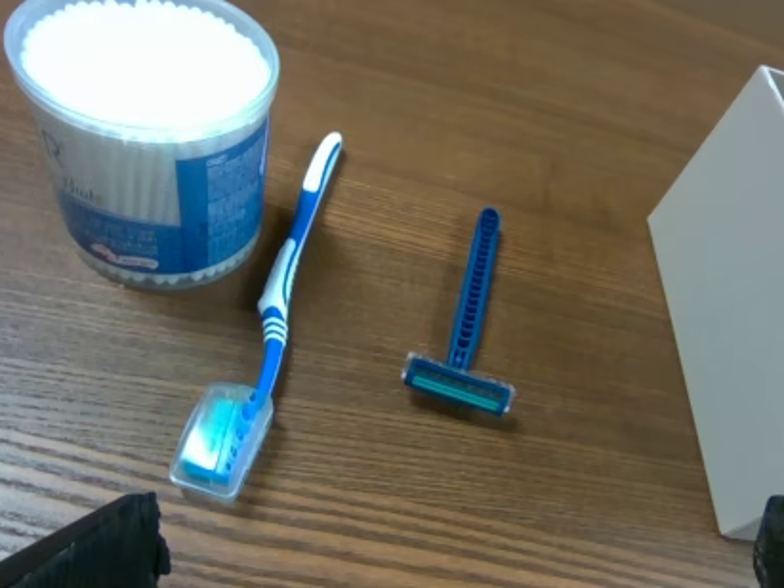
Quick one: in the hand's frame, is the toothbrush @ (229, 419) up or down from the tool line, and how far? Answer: 50 mm down
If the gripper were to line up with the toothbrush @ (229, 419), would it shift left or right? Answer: left
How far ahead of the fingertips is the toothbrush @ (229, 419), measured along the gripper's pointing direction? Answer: about 95 mm
